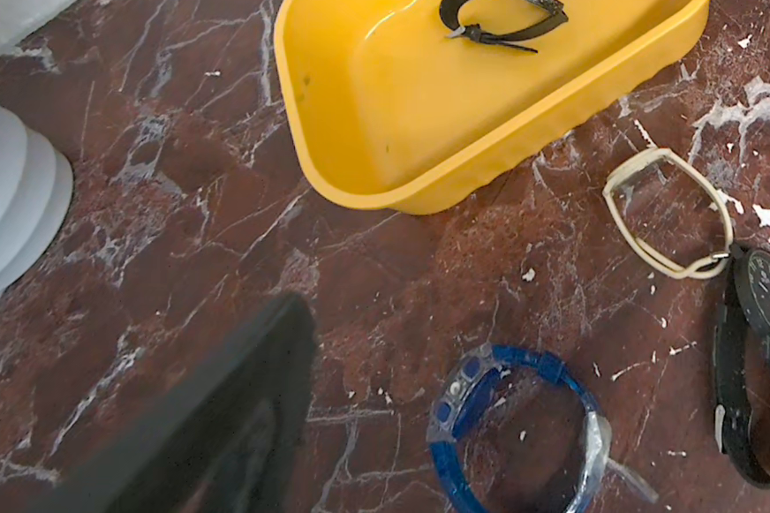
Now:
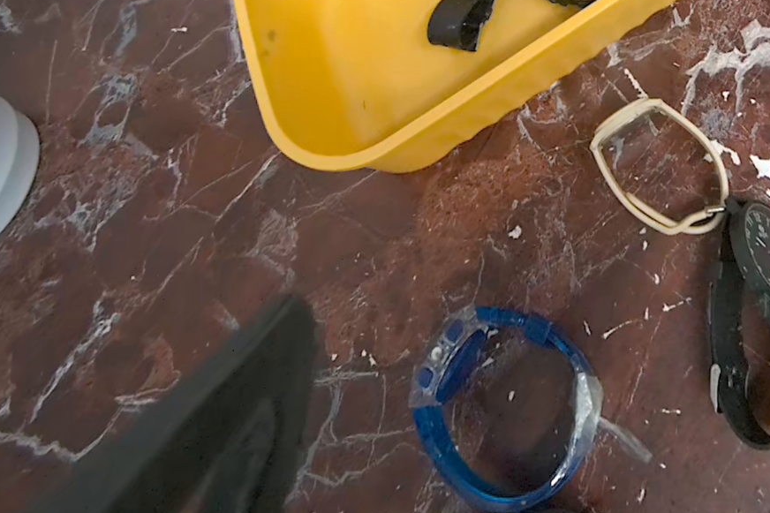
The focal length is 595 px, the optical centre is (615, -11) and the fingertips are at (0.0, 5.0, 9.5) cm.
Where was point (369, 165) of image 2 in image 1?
[393, 206]
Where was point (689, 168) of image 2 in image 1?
[695, 216]
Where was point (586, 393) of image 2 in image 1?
[596, 431]
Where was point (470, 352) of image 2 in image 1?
[484, 391]
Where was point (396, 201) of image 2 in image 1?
[414, 243]
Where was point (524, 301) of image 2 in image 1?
[537, 342]
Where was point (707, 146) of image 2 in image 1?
[713, 195]
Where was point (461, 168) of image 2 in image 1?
[478, 211]
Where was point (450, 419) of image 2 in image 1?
[463, 458]
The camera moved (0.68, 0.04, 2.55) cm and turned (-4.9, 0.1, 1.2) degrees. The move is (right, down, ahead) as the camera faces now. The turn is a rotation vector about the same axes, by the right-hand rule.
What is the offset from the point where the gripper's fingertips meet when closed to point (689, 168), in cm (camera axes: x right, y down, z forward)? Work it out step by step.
Match in image 1: (695, 216)
Lens distortion: small, but non-square pixels can throw off triangulation
Depth by eye: about 29.8 cm
Right of the camera: about 3.7 cm
Down from the camera: about 8.4 cm
From the fingertips = (right, down, depth) - fingertips = (3.7, 8.4, 29.8) - (0.0, 5.0, 9.5) = (3.7, 3.4, 20.3) cm
Would the fingertips close on that exact spot? no
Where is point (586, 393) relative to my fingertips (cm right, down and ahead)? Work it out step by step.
Match in image 1: (596, 431)
Lens distortion: small
Without the rotation = (596, 431) rotated by (4.9, -0.1, -1.2) degrees = (604, 357)
Disparity in y = 357 - 393 = -36 px
Pixels from centre = 357 - (-11) = 368 px
Depth = (focal length * move down - pixels from centre * move ahead) / disparity = (595 * 0.04 - 368 * 2.55) / (-36) = (23.8 - 938.4) / (-36) = -914.6 / (-36) = 25.4 cm
Right of the camera: about -1.2 cm
Down from the camera: about 16.1 cm
From the fingertips = (right, down, depth) - fingertips = (-1.2, 16.1, 25.4) - (0.0, 5.0, 9.5) = (-1.2, 11.1, 15.9) cm
Would the fingertips close on that exact spot? no
